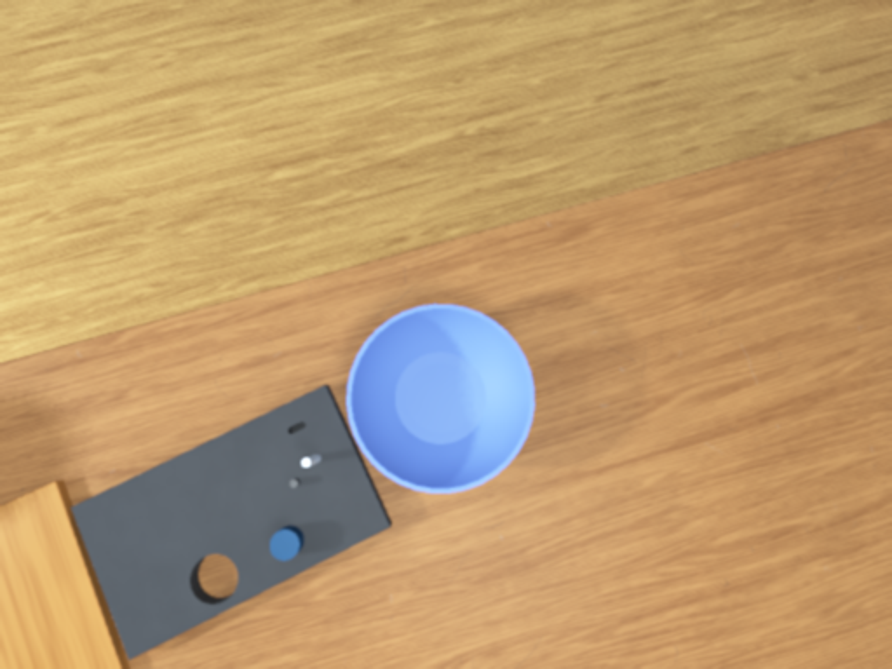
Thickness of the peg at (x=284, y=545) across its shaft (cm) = 2
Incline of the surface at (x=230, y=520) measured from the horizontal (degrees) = 0
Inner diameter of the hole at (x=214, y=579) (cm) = 3
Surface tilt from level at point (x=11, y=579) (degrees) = 0
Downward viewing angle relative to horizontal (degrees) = 82
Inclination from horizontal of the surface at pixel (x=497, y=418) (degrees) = 44
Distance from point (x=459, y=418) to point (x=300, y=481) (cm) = 13
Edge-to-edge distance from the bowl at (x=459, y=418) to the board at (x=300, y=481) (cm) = 2
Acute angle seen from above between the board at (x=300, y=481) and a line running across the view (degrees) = 26
